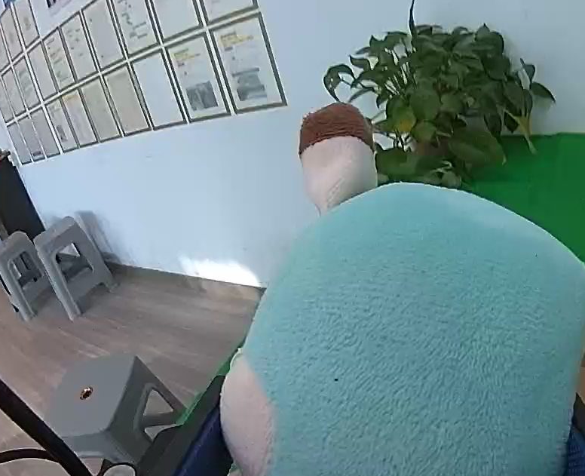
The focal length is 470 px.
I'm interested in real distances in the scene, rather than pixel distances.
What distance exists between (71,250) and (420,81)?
10.515ft

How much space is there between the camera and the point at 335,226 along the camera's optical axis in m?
0.10

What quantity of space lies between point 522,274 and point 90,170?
324.8 centimetres

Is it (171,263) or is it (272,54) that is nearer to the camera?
(272,54)

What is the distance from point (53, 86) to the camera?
2766 millimetres

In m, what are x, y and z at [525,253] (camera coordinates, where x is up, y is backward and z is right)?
(-0.003, -0.087, 0.047)

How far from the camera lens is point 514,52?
1133 mm

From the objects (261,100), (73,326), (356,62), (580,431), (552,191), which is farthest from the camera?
(73,326)

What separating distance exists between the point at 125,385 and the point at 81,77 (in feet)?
6.41

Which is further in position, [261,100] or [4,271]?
[4,271]

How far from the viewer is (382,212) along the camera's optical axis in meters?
0.10

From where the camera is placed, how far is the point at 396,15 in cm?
129.8

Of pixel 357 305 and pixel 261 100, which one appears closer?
pixel 357 305

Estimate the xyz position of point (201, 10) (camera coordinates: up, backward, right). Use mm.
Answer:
(943, -1771, -419)

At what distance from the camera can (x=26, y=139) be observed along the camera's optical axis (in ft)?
11.11

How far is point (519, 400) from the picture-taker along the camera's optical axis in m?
0.07

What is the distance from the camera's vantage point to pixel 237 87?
1.88 m

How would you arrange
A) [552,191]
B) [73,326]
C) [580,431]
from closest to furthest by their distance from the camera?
[580,431] → [552,191] → [73,326]

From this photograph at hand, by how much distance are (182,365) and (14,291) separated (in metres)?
1.99

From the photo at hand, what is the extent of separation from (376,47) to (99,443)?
4.883 feet

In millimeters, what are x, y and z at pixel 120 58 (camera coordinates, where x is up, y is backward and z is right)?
(938, -2232, -948)

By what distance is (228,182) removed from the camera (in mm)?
2215

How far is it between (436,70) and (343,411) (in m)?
1.20
